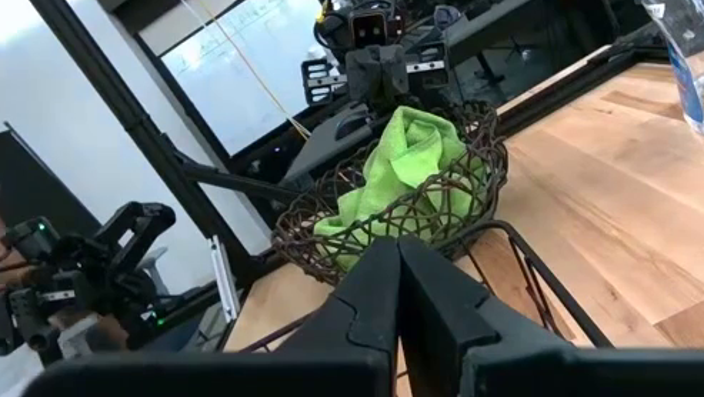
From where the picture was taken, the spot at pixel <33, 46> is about 2.646 m away.
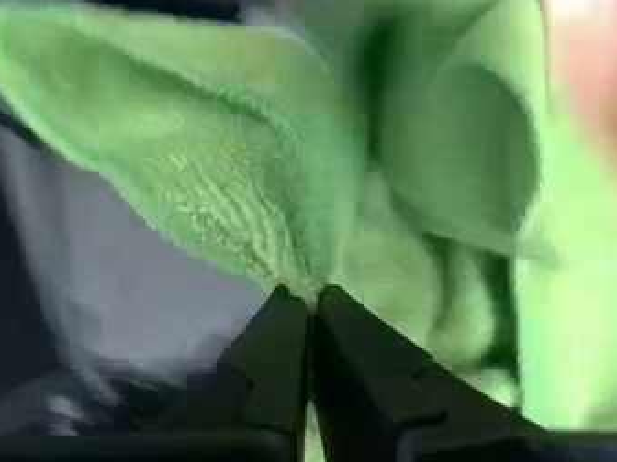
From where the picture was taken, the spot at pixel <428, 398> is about 0.068 m away.
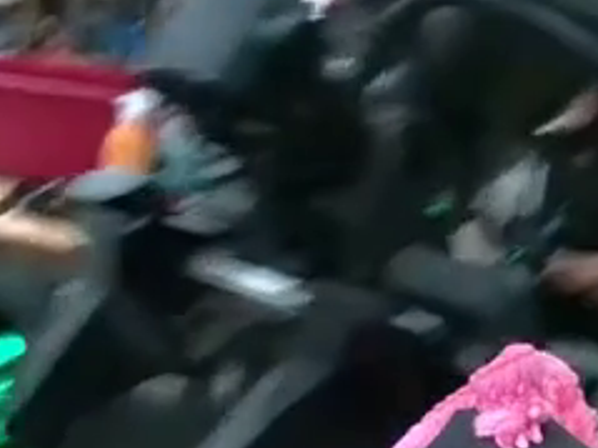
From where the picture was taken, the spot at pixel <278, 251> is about 0.256 m away.
